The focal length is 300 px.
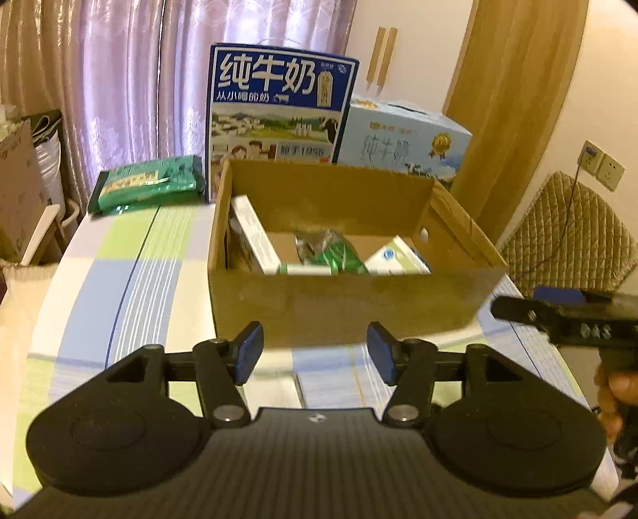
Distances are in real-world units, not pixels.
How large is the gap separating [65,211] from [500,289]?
179.9 centimetres

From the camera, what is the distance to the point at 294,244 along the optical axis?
1.505 ft

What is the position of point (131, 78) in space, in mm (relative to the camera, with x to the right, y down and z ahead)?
(-815, -780, 948)

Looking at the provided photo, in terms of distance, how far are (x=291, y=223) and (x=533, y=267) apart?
2.648 feet

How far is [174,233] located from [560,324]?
48.0 cm

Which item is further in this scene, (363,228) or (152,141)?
(152,141)

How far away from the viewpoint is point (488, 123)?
0.648 meters

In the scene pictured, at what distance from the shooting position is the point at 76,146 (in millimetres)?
1003

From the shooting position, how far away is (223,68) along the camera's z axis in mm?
349

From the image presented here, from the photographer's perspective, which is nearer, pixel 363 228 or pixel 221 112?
pixel 221 112

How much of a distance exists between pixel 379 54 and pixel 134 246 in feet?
3.032

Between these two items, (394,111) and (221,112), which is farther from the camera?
(394,111)

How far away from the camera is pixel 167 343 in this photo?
295 mm

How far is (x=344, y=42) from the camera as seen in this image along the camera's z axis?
1.087 metres

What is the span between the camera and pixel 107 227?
402 mm

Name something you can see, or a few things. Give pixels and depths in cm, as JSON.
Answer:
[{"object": "green packet", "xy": [339, 255], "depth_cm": 33.8}, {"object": "green pack", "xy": [147, 183], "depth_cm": 43.2}]

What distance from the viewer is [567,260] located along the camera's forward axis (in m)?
0.654

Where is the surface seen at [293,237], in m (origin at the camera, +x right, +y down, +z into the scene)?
(-0.036, -0.027, 0.468)
